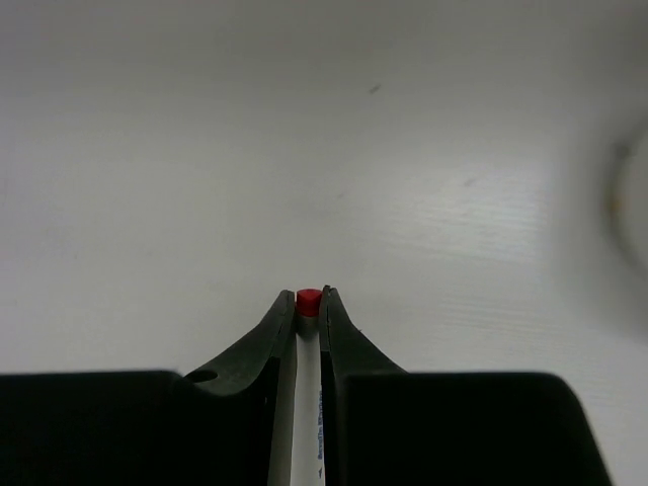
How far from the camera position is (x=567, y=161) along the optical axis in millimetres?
247

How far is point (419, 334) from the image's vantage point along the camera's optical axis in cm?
25.9

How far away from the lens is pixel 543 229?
9.80 inches

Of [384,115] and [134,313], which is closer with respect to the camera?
[384,115]

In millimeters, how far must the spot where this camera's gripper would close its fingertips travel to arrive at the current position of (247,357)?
67

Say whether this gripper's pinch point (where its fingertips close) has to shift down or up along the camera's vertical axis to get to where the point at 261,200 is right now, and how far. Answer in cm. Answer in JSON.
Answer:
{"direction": "up", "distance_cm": 5.0}

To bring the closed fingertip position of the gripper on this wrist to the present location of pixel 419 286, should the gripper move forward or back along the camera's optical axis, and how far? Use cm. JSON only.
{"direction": "forward", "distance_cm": 11.0}

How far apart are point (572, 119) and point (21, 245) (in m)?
0.40

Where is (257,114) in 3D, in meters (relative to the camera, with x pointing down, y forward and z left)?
(-0.091, 0.277, 0.047)

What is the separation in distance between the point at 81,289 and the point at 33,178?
0.09 meters

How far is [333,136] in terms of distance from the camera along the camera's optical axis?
0.27 meters

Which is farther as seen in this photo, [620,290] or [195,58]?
[195,58]

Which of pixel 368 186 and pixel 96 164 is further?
pixel 96 164

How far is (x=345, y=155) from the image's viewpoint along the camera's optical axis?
0.27m

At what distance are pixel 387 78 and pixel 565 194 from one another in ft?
0.45

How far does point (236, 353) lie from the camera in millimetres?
87

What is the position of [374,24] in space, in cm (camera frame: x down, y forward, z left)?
(-14.8, 26.6, -3.2)

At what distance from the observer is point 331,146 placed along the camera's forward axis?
26.9cm

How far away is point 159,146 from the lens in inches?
11.32

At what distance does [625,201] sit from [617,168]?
0.02 metres

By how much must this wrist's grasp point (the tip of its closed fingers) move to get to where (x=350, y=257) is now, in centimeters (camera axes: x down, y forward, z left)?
(-1.1, 11.7, -2.2)

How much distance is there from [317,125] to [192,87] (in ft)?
0.31

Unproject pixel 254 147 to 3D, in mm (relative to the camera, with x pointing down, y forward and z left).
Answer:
(-68, 277, 49)

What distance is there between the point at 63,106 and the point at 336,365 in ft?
1.07

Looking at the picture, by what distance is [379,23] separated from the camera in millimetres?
266
